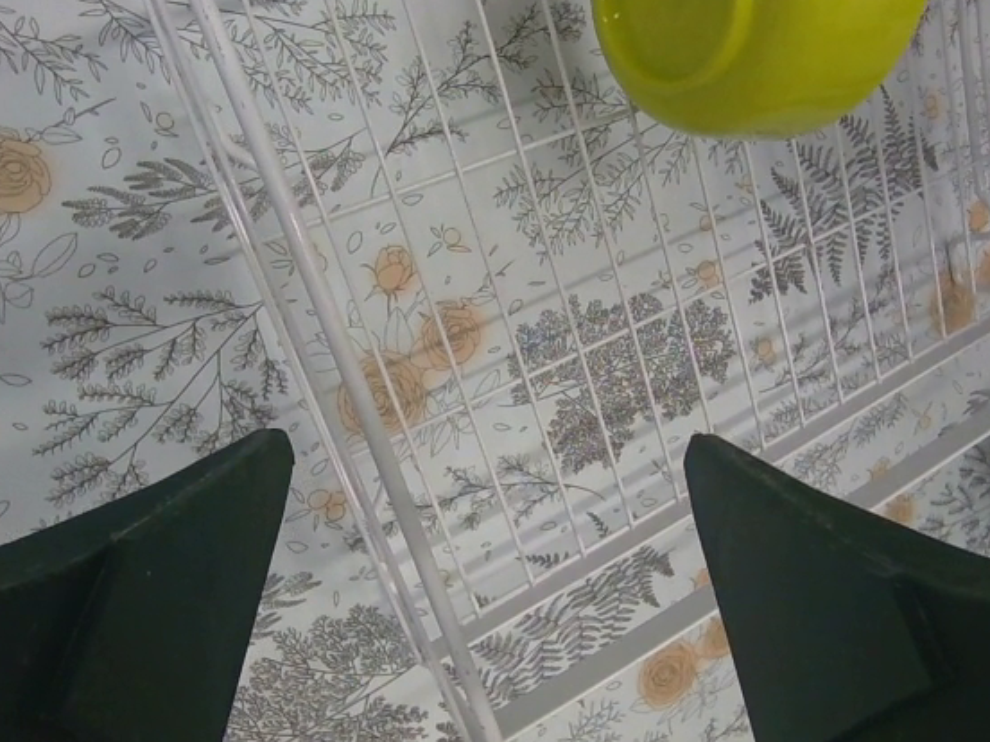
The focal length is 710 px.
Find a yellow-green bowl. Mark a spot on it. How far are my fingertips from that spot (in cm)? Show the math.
Where the fingertips would meet: pixel (486, 448), depth ≈ 14.9 cm
Yellow-green bowl: pixel (752, 33), depth ≈ 20.1 cm
Ahead = object depth - fingertip depth = 20.1 - 14.9 = 5.2 cm
Right of the fingertips ≈ 7.6 cm
Down from the fingertips ≈ -11.3 cm
Total distance = sqrt(ahead^2 + right^2 + down^2) = sqrt(5.2^2 + 7.6^2 + (-11.3)^2) = 14.6 cm
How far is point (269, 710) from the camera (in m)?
0.31
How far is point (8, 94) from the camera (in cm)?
23.9
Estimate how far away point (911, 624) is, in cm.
7.0
